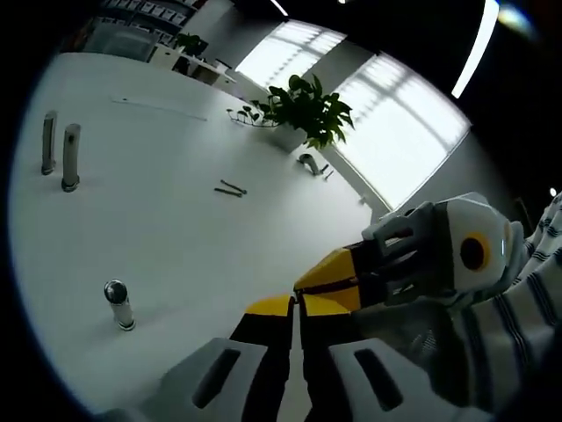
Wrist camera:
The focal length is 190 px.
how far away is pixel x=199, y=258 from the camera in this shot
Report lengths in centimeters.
The depth is 17.0 centimeters.

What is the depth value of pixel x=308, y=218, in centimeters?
Roughly 44.7 centimeters from the viewpoint.

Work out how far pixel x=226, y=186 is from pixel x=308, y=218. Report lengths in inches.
About 8.6 inches apart.

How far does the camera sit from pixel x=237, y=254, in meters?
0.214 meters, roughly.

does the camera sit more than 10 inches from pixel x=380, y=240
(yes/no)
no

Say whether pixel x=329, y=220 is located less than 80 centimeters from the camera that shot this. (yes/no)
yes

